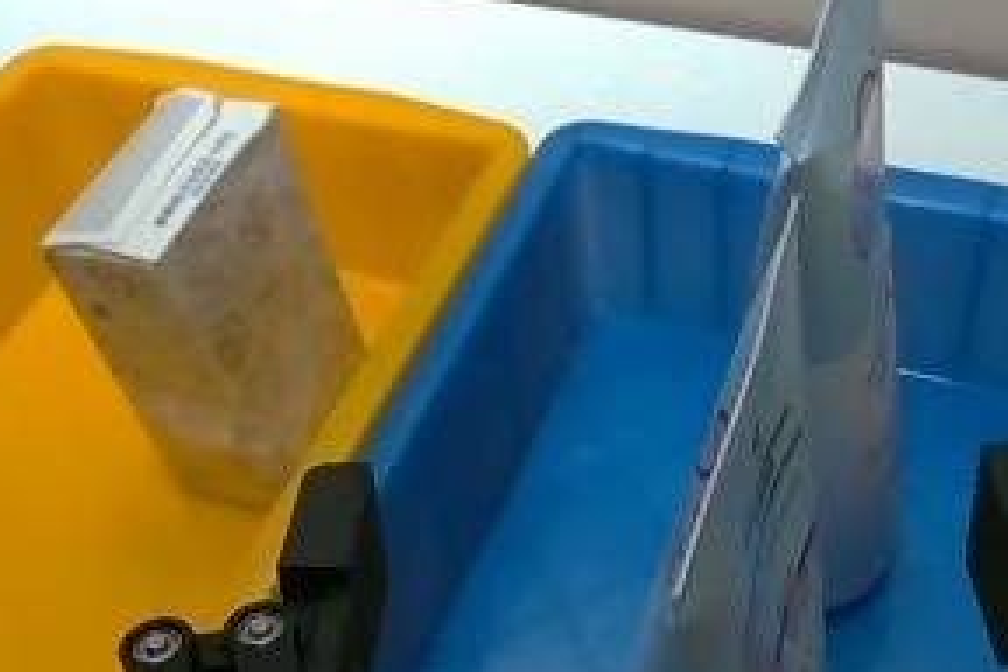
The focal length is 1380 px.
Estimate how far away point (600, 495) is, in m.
0.399
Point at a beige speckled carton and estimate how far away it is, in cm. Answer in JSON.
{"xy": [215, 281], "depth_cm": 34.5}
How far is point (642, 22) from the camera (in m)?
0.567
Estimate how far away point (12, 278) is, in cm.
44.8
